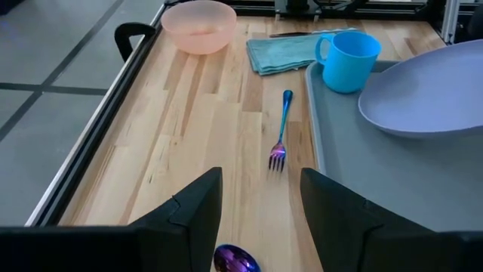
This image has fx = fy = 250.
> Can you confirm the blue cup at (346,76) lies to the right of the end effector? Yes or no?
Yes
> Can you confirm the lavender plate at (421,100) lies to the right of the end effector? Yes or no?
Yes
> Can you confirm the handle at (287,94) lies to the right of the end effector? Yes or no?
Yes
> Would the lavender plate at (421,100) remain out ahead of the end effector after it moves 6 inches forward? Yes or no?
Yes
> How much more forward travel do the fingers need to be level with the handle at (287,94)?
39.2 centimetres
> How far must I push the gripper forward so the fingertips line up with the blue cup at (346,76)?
36.7 centimetres
